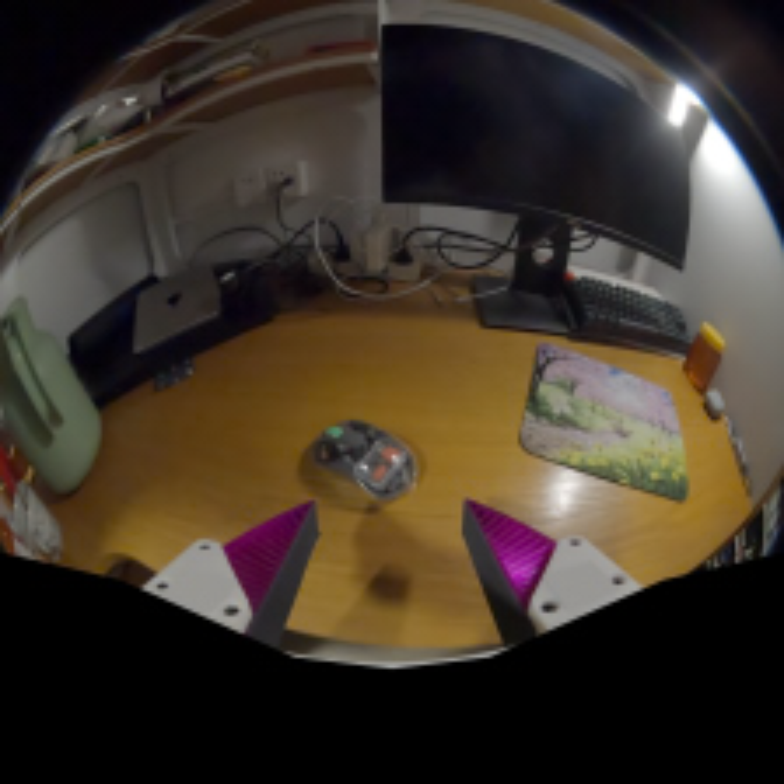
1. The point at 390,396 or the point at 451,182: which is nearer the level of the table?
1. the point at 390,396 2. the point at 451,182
1. the point at 390,396
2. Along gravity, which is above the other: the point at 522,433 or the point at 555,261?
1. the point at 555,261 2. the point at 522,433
1. the point at 555,261
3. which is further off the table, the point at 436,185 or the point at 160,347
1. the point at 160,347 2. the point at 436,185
2. the point at 436,185
